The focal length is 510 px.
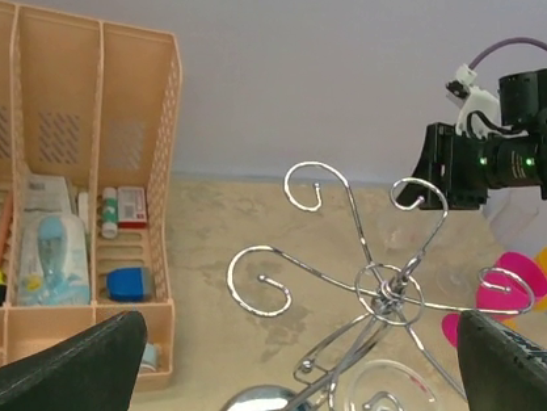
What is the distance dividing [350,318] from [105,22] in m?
0.506

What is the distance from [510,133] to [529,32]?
0.429 metres

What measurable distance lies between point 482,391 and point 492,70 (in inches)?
35.72

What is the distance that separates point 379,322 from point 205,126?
1.807 ft

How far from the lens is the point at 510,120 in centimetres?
52.1

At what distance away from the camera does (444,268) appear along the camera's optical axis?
35.43 inches

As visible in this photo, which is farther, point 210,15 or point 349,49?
point 349,49

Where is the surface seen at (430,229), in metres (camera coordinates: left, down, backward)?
(-0.307, 0.046, -0.969)

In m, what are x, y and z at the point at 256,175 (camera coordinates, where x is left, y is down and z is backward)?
(0.029, -0.054, -0.939)

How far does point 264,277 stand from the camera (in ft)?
2.479

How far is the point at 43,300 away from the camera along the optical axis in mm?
608

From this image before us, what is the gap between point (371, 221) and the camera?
3.059 feet

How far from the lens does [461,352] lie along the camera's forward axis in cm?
13.5

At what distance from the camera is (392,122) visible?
36.87 inches

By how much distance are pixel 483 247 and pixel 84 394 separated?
98.2 centimetres

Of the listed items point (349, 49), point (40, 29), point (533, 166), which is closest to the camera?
point (533, 166)

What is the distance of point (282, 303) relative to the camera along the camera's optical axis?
740 mm

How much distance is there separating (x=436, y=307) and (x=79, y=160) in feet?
1.968

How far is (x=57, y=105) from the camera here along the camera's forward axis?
66.5cm

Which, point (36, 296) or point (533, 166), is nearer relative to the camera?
point (533, 166)

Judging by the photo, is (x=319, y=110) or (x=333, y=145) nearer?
(x=319, y=110)

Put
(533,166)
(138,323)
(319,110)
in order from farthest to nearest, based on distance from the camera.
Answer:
(319,110)
(533,166)
(138,323)

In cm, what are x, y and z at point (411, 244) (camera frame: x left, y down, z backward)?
(-25.4, 7.2, -91.9)
